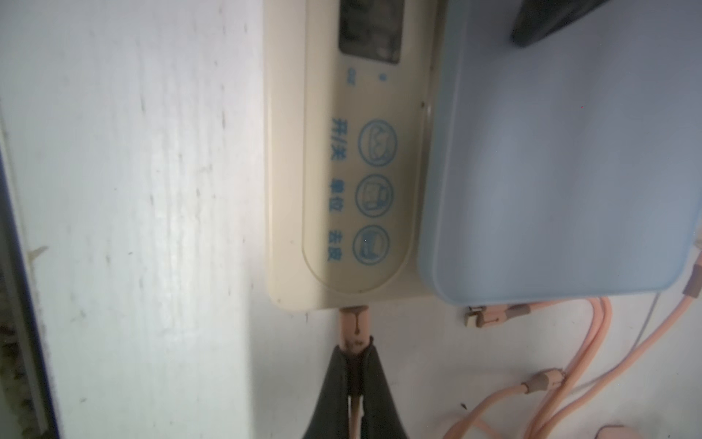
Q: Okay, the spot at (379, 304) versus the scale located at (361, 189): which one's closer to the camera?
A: scale located at (361, 189)
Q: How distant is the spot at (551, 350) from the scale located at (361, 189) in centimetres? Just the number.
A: 16
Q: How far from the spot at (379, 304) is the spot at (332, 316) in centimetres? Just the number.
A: 2
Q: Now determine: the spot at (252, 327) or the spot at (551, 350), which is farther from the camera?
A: spot at (551, 350)
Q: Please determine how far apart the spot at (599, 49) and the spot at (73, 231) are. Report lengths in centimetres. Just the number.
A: 17
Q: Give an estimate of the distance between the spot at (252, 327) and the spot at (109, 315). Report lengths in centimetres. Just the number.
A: 4
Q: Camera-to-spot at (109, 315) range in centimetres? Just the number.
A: 8
